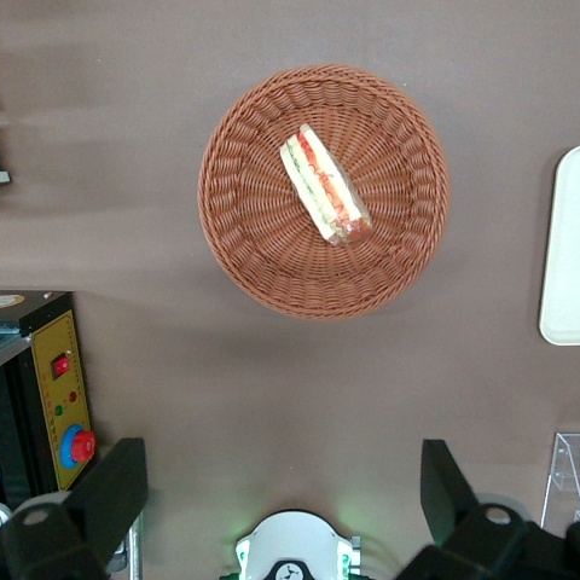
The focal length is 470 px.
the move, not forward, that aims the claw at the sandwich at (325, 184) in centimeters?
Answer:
1.8 right; 11.4 up
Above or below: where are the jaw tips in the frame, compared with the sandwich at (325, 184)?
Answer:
below
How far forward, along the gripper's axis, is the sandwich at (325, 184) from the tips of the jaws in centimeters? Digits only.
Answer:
35.6
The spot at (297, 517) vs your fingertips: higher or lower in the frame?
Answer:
lower
